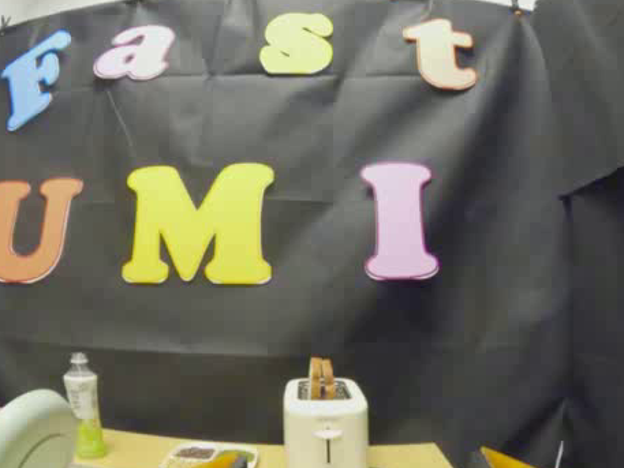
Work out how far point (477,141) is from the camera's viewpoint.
roughly 102 centimetres
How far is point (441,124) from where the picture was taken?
roughly 105 centimetres
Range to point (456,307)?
roughly 96 centimetres
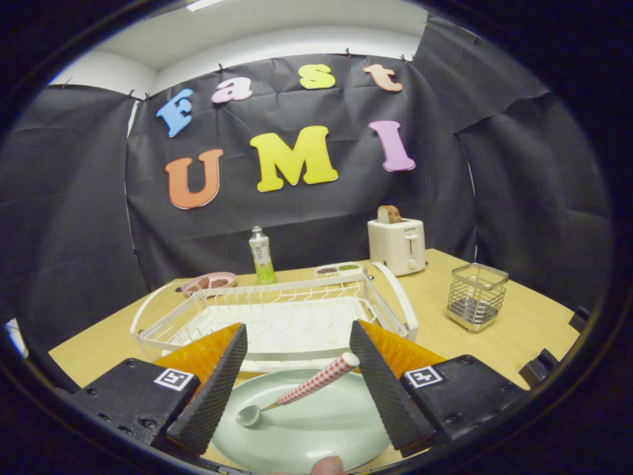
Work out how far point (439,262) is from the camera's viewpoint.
roughly 67 centimetres
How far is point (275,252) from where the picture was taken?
roughly 90 centimetres
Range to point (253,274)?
roughly 87 centimetres
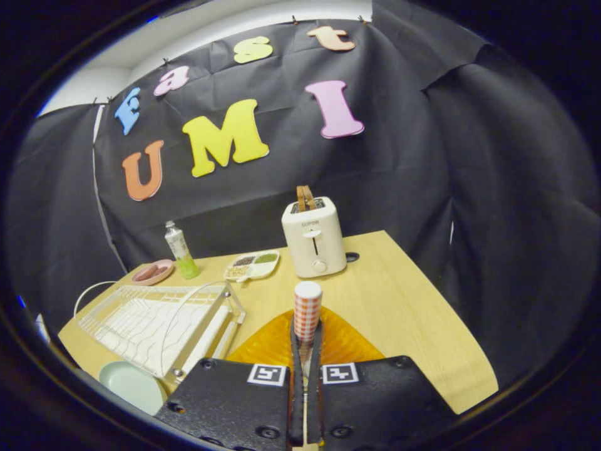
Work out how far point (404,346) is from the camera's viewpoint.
roughly 20 centimetres
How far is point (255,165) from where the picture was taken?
roughly 73 centimetres
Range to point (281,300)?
roughly 39 centimetres
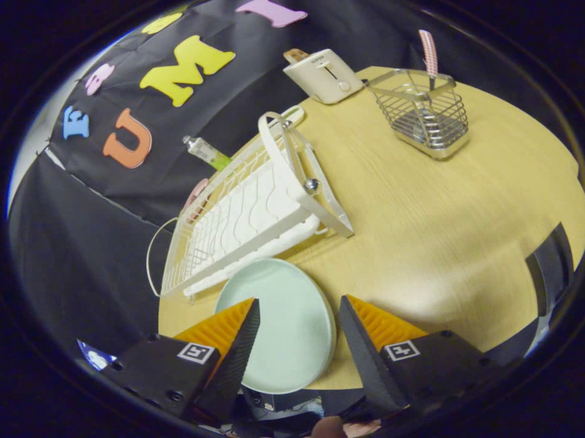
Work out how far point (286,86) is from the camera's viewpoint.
roughly 60 centimetres
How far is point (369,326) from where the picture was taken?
roughly 9 centimetres
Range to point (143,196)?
roughly 88 centimetres
